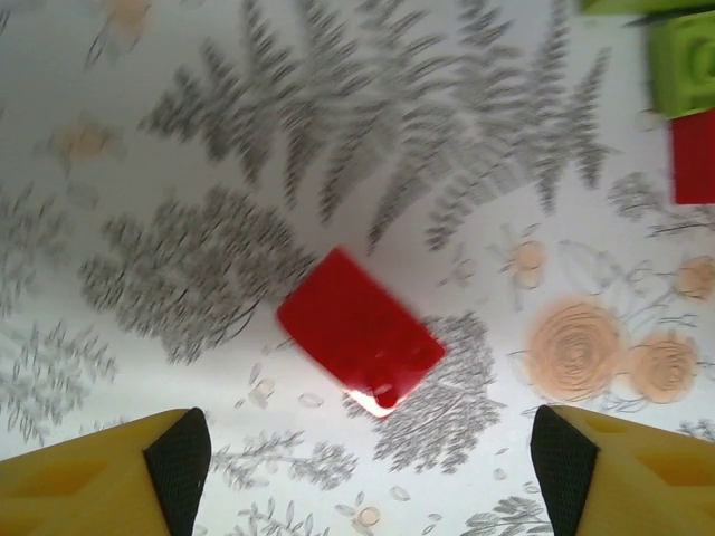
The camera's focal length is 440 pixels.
(1) fingertips to the red brick near <360, 332>, forward component along the tool axis only?
(1) 4.4 centimetres
(2) 8.7 centimetres
Solution: 1
(2) Which way, and how far, should the hand shift sideways to be centered on the red brick near <360, 332>?
Solution: left: 0.2 centimetres
